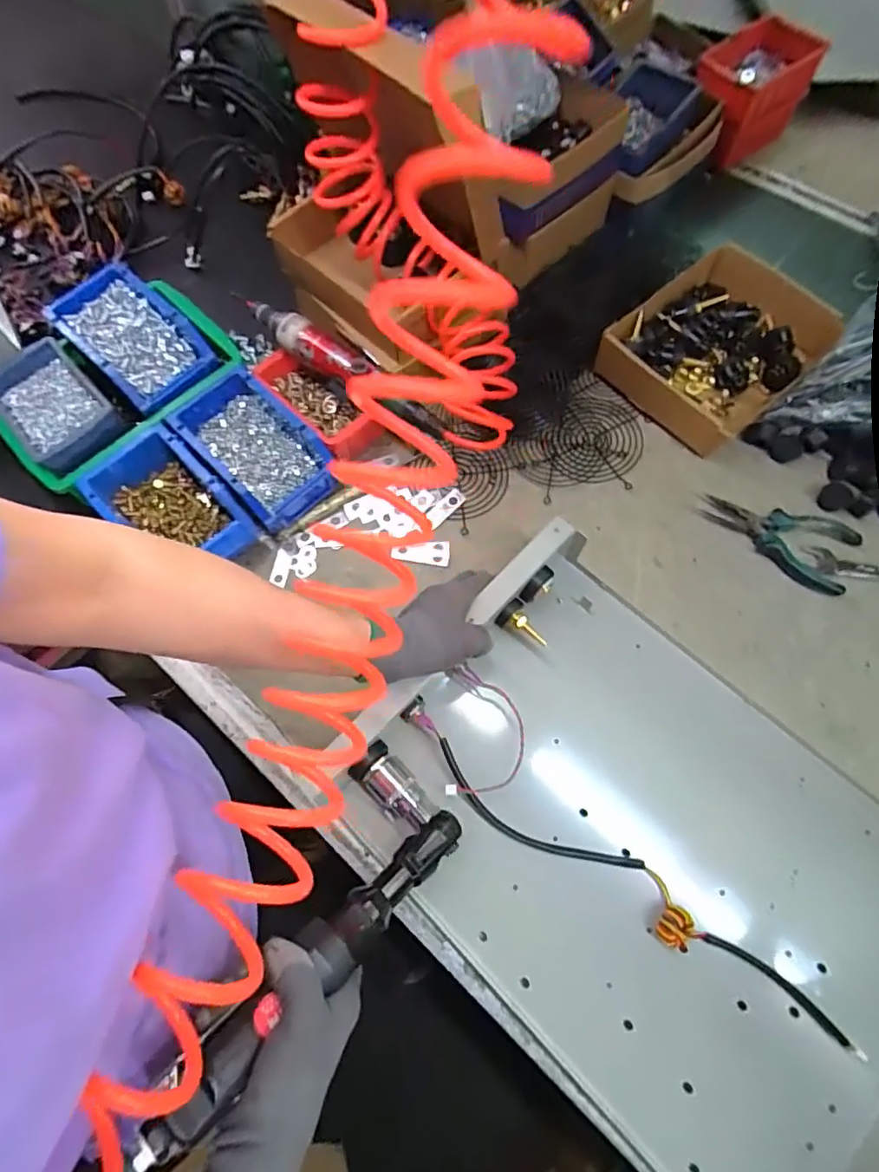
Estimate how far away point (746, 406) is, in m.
0.603
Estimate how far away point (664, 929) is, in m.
0.424
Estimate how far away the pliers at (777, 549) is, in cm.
55.9
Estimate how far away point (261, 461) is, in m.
0.559
